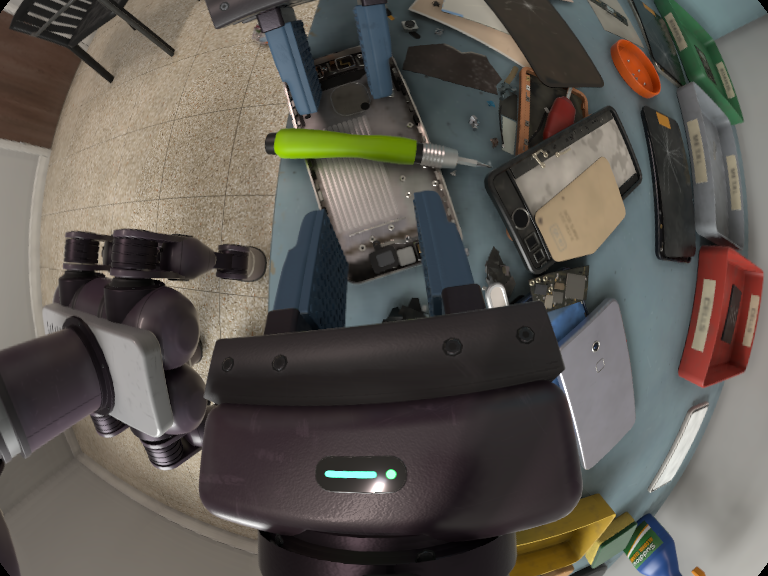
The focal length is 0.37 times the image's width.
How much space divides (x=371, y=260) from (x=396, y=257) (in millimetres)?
14

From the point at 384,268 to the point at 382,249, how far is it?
0.01 metres

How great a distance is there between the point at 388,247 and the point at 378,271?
1.4cm

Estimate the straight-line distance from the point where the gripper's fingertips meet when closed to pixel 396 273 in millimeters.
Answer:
40

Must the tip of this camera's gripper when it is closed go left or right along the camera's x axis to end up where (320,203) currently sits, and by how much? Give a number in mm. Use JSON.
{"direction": "left", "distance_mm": 33}

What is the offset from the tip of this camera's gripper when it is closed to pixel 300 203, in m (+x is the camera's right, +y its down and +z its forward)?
(-0.046, -0.024, 0.029)

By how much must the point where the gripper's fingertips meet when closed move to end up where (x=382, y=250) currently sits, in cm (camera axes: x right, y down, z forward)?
(0.2, 0.5, 2.7)

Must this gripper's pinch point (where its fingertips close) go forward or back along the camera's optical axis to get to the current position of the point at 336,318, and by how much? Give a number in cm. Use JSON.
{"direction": "back", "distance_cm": 1.8}

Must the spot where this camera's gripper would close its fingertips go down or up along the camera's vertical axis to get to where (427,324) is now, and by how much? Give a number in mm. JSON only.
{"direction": "down", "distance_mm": 34}

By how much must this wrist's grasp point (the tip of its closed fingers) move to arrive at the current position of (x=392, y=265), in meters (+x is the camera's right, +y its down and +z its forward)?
(0.008, 0.013, 0.028)

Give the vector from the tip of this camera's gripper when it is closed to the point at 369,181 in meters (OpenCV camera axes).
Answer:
(-0.005, -0.035, 0.026)

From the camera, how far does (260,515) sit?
0.04 metres

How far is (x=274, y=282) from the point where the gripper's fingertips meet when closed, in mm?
76

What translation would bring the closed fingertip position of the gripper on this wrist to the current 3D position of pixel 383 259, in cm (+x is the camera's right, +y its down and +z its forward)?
(0.3, 1.0, 2.7)

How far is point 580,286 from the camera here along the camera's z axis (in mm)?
156

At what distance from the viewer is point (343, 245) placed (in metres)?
0.16

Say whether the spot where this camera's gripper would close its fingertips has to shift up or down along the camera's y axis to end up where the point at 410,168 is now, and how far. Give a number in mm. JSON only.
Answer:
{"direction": "up", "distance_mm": 43}

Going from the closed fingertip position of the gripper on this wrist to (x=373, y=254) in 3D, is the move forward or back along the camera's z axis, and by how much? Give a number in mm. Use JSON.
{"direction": "forward", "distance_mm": 28}

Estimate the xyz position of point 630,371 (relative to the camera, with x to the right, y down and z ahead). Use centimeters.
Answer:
(20.1, 6.8, 16.3)

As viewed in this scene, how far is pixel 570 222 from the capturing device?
0.481 feet
